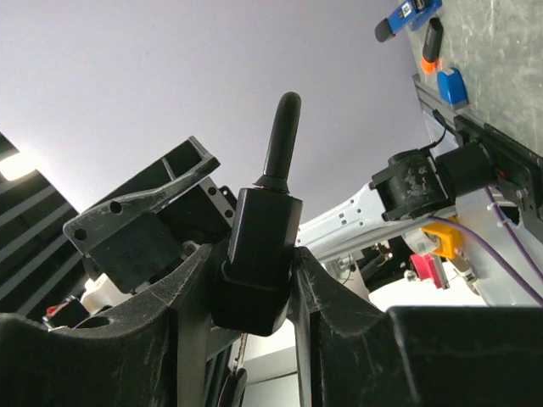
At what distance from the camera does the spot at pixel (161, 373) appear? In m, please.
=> About 0.058 m.
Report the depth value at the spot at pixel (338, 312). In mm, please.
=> About 75 mm.
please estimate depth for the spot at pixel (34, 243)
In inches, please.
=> About 98.7 in.
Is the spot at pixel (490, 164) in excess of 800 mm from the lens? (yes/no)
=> No.
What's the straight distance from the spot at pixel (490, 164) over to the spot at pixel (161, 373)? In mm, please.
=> About 504 mm.
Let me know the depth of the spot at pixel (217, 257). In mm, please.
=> About 127 mm.
